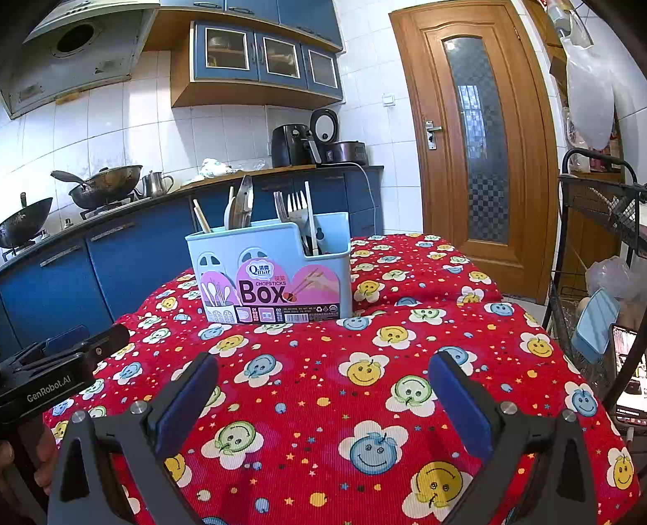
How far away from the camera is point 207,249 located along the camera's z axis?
26.8 cm

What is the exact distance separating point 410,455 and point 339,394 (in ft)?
0.230

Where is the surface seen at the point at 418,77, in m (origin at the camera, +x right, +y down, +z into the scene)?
(0.571, -1.142, 1.169)

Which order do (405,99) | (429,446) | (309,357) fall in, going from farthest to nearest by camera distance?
(405,99) → (309,357) → (429,446)

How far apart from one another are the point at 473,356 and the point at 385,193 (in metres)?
1.593

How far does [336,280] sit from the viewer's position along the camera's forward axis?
0.262 meters

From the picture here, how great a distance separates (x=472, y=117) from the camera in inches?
42.67

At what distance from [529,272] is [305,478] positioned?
1.607m

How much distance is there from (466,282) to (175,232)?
800mm

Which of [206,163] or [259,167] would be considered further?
[259,167]

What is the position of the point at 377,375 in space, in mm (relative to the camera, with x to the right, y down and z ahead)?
(41, 85, 176)

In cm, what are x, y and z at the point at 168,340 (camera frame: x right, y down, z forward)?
(-18.7, 9.0, 25.5)

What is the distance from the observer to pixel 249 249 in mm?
259

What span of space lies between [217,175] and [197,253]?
2.271 ft

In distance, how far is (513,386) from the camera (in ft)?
0.423

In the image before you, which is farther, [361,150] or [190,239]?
[361,150]

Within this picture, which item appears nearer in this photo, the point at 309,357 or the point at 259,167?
the point at 309,357

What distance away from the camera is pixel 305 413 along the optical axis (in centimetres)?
14.9

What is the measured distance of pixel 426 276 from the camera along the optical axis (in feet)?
1.081

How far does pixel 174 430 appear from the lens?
0.059 metres

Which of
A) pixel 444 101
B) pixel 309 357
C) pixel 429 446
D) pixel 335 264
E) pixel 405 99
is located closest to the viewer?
pixel 429 446

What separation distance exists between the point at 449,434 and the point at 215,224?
88.3 cm

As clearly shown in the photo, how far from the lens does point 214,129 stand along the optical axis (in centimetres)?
122.6
